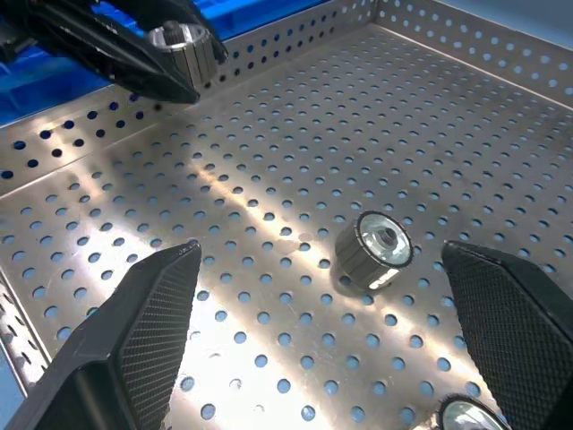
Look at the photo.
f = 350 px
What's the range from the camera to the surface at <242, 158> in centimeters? 27.8
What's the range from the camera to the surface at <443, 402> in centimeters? 14.5
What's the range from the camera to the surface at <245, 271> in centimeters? 21.4
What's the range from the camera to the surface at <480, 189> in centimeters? 27.0
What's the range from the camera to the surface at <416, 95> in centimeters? 34.8
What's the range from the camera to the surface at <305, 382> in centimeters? 17.6
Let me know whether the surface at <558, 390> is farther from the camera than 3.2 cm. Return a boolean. True
